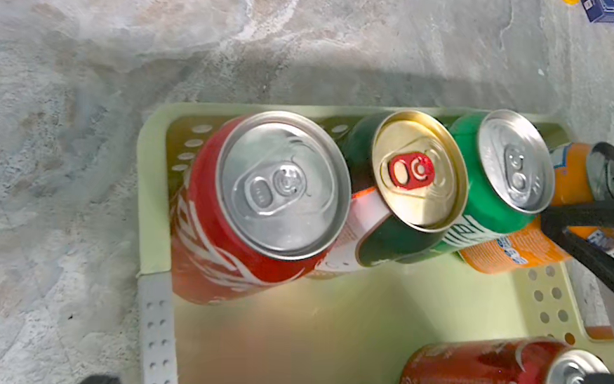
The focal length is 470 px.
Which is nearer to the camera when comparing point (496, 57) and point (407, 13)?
point (407, 13)

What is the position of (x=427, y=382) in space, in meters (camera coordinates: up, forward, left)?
(-0.100, 0.277, -0.070)

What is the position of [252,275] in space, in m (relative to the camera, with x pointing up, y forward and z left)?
(-0.027, 0.179, 0.019)

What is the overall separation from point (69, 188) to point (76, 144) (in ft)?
0.074

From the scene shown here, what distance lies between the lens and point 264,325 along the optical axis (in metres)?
0.282

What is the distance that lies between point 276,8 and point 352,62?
7.1 centimetres

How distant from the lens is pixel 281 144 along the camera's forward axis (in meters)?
0.184

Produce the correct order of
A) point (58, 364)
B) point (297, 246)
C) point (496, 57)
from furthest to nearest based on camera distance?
1. point (496, 57)
2. point (58, 364)
3. point (297, 246)

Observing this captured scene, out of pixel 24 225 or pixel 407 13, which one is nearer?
pixel 24 225

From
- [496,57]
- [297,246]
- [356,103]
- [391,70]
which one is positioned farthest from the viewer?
[496,57]

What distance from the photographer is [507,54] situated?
0.455 meters

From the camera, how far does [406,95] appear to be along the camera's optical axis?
1.247 feet

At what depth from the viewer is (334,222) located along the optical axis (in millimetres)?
185

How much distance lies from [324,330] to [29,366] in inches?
5.83

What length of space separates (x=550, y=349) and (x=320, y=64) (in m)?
0.229

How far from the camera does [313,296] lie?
297mm

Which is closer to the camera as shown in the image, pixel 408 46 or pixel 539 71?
pixel 408 46

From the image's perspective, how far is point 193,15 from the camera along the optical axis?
31.3 cm

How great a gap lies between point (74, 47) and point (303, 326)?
0.660ft

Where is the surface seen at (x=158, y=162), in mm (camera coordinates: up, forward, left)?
(12, 196, 58)

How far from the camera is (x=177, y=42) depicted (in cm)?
30.4

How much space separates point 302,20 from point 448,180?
0.194m

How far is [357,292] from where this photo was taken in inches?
12.24
